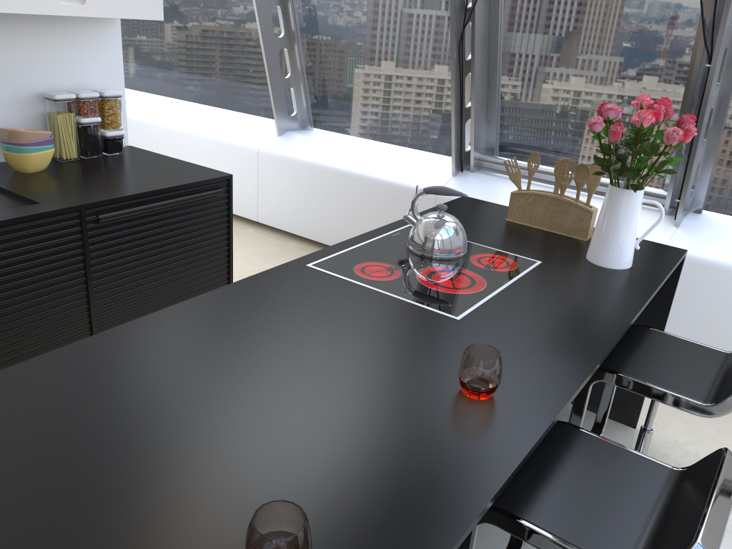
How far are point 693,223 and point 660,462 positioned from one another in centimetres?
235

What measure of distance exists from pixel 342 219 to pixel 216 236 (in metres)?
1.46

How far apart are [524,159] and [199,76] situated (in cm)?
305

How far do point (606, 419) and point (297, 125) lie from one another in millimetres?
3509

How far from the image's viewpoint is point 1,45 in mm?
2830

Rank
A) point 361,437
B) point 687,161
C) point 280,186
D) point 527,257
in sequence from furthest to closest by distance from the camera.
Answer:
point 280,186 → point 687,161 → point 527,257 → point 361,437

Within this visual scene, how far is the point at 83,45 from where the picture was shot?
3135mm

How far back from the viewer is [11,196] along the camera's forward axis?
2557 millimetres

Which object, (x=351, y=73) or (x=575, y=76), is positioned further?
(x=351, y=73)

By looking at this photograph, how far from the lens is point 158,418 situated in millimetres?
1260

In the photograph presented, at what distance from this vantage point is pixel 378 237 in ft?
7.80

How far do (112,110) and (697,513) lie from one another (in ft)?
9.96

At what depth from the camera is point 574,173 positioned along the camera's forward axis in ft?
8.26

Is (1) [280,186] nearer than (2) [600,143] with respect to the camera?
No

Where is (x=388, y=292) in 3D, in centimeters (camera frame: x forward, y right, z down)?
(192, 7, 5)

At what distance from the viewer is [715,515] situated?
1.13 metres

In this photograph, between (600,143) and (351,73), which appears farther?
(351,73)

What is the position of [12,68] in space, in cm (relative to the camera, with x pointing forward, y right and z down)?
(290, -161, -94)

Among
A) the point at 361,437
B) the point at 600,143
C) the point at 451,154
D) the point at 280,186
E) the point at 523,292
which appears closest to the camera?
the point at 361,437

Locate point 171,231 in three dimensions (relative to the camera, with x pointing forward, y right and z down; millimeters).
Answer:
(2888, -884, -194)

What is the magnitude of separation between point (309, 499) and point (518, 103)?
10.9ft

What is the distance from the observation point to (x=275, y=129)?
500cm

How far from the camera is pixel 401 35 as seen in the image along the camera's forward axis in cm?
413
